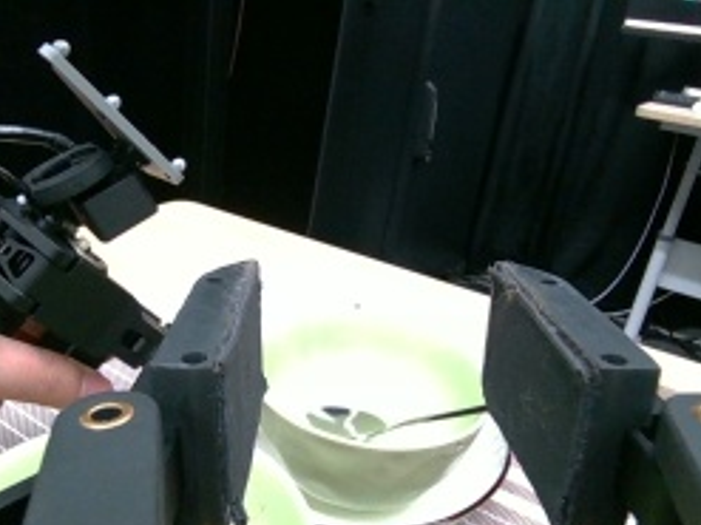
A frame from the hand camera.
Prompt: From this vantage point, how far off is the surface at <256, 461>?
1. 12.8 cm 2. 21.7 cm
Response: 2

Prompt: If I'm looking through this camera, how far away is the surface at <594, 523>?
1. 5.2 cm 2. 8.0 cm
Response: 2

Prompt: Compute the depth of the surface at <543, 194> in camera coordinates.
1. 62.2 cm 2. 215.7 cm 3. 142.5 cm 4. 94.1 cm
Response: 2

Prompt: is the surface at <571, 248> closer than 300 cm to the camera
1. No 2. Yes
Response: 2

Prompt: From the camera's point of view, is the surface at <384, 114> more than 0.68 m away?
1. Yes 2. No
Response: 1

